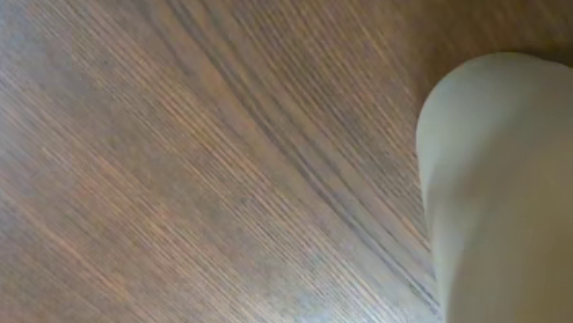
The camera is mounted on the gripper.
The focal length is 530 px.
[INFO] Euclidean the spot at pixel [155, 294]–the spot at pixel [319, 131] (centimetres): 11.4
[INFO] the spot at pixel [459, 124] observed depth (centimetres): 16.3
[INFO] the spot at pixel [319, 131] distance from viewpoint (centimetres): 22.4
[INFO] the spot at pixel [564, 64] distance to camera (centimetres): 20.2
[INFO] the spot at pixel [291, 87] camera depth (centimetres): 21.9
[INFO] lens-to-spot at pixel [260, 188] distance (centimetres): 23.6
